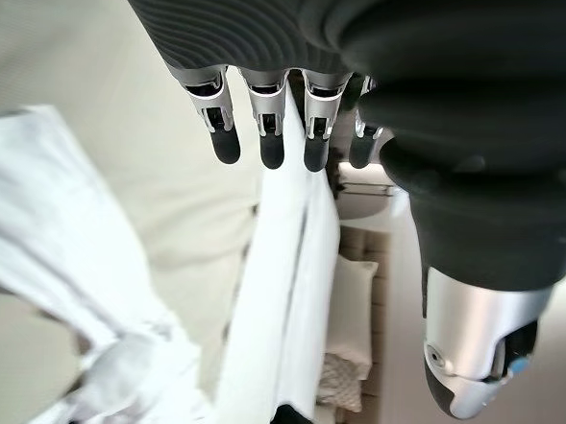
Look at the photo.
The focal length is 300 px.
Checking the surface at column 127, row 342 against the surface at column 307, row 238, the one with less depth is the surface at column 127, row 342.
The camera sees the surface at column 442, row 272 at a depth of 6.3 cm.
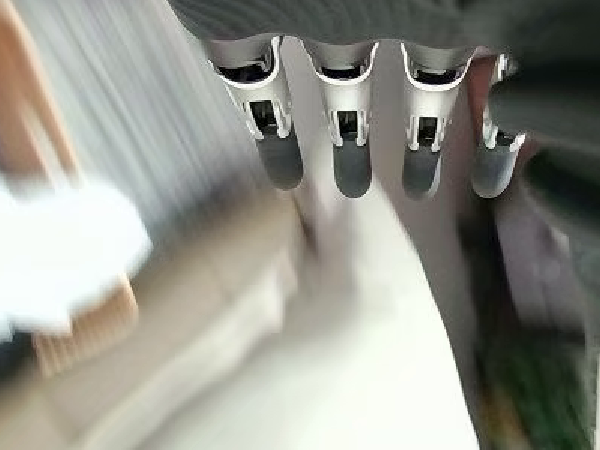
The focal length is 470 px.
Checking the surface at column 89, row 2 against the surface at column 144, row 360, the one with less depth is the surface at column 144, row 360.
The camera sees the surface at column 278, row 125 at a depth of 15.3 cm.
